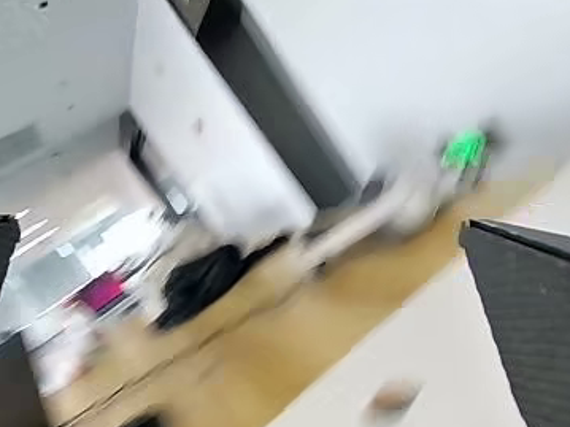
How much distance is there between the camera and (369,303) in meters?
0.648

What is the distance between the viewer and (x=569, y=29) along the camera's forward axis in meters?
1.295

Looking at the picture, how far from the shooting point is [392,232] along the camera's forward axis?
785mm

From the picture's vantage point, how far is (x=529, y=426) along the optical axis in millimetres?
76

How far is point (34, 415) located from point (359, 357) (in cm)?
69.9

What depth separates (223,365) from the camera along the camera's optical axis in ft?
2.490

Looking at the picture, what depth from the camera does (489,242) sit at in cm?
8.5

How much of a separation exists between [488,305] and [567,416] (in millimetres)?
23

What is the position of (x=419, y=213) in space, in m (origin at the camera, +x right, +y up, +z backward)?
(0.208, 0.000, -0.764)

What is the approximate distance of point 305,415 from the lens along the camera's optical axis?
1.568 feet

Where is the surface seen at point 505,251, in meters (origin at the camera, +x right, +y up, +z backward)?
(0.035, -0.006, -0.080)

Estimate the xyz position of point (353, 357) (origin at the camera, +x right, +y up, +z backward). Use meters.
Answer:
(0.073, -0.156, -0.527)

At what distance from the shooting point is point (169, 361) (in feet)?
3.194

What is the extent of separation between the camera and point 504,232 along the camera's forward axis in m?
0.082
